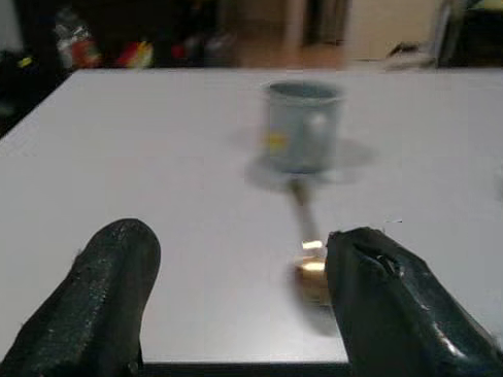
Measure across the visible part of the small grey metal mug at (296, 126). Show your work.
Real size ≈ 6.9 cm
Endpoints: (267, 126), (337, 126)
Apparent size = 337 - 267 = 70 px
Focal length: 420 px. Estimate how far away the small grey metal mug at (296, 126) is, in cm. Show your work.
Depth = focal length · real size / apparent size = 420 · 6.9 / 70 = 41.4 cm
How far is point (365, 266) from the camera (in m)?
0.080
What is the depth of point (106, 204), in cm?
38.9
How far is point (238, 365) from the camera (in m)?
0.242
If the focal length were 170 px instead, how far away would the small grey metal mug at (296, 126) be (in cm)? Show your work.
Depth = focal length · real size / apparent size = 170 · 6.9 / 70 = 16.8 cm
